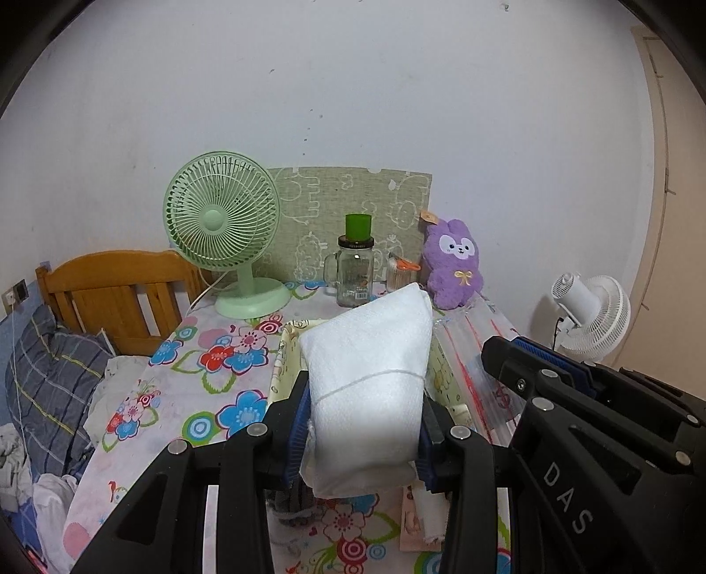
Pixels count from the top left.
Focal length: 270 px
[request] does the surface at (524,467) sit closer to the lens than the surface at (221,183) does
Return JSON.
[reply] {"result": true}
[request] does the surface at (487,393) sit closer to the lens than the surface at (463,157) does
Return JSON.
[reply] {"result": true}
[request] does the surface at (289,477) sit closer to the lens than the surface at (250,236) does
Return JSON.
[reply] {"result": true}
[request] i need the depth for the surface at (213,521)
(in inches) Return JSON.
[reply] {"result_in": 7}
